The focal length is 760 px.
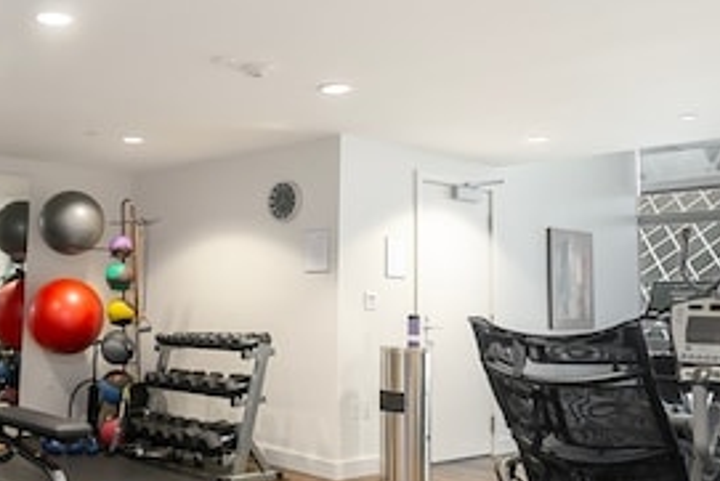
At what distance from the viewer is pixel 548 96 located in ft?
16.4

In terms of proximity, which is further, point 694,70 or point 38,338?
point 38,338

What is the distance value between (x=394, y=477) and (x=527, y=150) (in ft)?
9.18

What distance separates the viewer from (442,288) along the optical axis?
643cm

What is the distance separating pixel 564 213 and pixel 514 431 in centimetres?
597

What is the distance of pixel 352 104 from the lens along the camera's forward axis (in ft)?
16.3

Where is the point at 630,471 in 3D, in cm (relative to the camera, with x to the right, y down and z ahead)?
(61, 55, 191)

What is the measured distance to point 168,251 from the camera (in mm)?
6787

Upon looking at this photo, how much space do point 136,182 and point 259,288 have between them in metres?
1.96

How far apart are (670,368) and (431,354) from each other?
1970 millimetres

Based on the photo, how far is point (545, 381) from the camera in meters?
1.92

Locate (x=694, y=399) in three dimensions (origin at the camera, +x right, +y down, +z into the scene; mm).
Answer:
(1023, 531, 2710)

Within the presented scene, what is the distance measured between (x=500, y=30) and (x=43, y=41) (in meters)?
2.09

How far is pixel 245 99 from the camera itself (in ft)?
15.6

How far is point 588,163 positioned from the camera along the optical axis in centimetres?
817

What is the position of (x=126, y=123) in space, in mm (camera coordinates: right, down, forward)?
(-1604, -803, 5189)

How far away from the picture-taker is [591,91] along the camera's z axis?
195 inches

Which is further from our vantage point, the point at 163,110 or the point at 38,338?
the point at 38,338

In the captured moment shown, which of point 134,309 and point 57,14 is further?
point 134,309

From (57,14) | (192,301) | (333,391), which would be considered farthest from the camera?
(192,301)

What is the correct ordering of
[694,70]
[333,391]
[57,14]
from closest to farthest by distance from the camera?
1. [57,14]
2. [694,70]
3. [333,391]

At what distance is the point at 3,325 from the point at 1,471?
1.65 m

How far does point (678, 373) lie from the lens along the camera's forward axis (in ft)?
11.2
